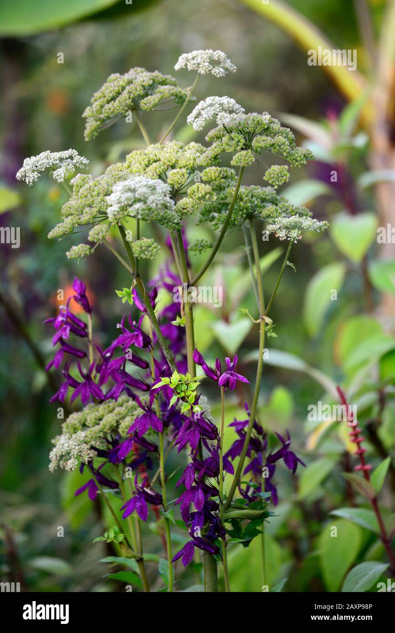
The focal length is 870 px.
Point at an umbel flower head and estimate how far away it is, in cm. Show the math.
Location: (253, 141)
Edge pixels: (206, 139), (310, 151)
Size in pixels = √((310 − 206)² + (151 − 139)²) = 105 px
Real size ≈ 8.7 cm
Distance from the camera = focal length × real size / size in pixels = 870 × 8.7 / 105 = 72.1 cm
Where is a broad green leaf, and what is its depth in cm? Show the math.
Location: (296, 367)
Edge pixels: (254, 349), (336, 385)
Size in pixels = √((336 − 254)² + (385 − 349)²) = 90 px
Real size ≈ 11.2 cm
Distance from the camera = focal length × real size / size in pixels = 870 × 11.2 / 90 = 108.3 cm
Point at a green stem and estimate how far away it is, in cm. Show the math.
Location: (258, 369)
Edge pixels: (227, 508), (253, 222)
Size in pixels = √((253 − 227)² + (508 − 222)²) = 287 px
Real size ≈ 24.5 cm
Distance from the camera = focal length × real size / size in pixels = 870 × 24.5 / 287 = 74.3 cm
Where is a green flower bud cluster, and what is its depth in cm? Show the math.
Location: (248, 206)
Edge pixels: (200, 211), (307, 209)
Size in pixels = √((307 − 200)² + (211 − 209)²) = 107 px
Real size ≈ 9.2 cm
Distance from the camera = focal length × real size / size in pixels = 870 × 9.2 / 107 = 74.8 cm
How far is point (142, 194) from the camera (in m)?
0.661
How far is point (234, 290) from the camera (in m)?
1.183
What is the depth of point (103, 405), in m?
0.775
